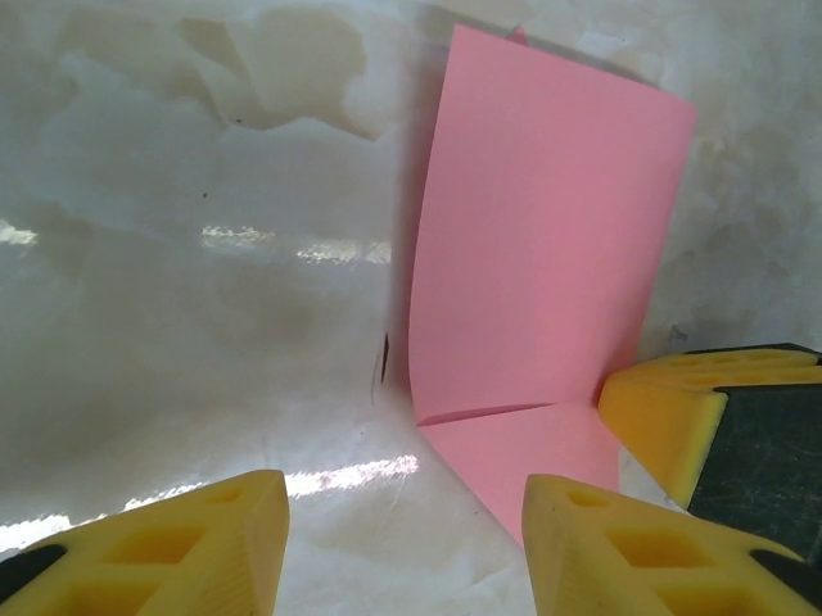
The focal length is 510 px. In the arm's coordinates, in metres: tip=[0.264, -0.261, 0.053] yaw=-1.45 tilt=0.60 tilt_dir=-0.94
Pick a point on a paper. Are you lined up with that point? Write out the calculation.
Paper: pixel (558, 154)
Spot straight below the gripper: (323, 422)
Gap right in the image: about 0.074 m
Gap up in the image: about 0.071 m
Image right, in the arm's axes = (cos(yaw), sin(yaw)) = (cos(-1.45), sin(-1.45)) = (0.121, -0.993)
Image up, in the arm's axes = (-sin(yaw), cos(yaw)) = (0.993, 0.121)
Move = gap right * image right + gap up * image up = 0.074 * (0.121, -0.993) + 0.071 * (0.993, 0.121) = (0.079, -0.065) m
Target = tip + move = (0.264, -0.261) + (0.079, -0.065) = (0.343, -0.326) m
Length of the move = sqrt(0.079^2 + (-0.065)^2) = 0.102 m
Lined up (within 0.02 m)? 0.102 >= 0.02, so no
